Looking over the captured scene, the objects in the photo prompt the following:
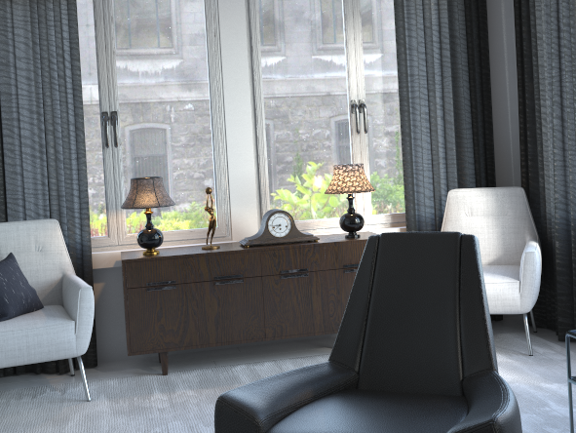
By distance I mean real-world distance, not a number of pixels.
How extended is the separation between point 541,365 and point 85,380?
2162 millimetres

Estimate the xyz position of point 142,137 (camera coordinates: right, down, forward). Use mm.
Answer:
(-808, -438, 4811)

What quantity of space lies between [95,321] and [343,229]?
4.66ft

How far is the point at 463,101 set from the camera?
4.99m

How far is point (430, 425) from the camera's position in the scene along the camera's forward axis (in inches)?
91.5

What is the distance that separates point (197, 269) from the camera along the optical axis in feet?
14.5

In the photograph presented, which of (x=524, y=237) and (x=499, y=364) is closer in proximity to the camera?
(x=499, y=364)

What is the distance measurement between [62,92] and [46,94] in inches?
3.5

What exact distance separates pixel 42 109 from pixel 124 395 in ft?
5.08

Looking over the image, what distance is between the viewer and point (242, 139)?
4904 mm

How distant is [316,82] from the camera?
499 centimetres

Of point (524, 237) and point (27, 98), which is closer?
point (27, 98)

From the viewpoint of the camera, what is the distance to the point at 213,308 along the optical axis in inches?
175

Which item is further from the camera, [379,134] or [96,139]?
[379,134]

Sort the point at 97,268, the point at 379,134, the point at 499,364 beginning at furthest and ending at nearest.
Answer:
the point at 379,134 > the point at 97,268 > the point at 499,364

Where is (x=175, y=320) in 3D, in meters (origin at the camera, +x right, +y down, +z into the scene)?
(-0.56, 0.52, 4.40)

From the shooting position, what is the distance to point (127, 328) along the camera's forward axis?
4.36 meters

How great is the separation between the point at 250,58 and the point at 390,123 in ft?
3.00

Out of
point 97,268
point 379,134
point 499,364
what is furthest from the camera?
point 379,134

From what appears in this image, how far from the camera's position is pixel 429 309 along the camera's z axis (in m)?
2.75

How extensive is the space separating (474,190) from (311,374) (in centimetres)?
247

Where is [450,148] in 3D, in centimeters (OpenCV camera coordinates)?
(95, -40, 502)

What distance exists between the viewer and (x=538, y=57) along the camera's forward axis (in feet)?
15.5
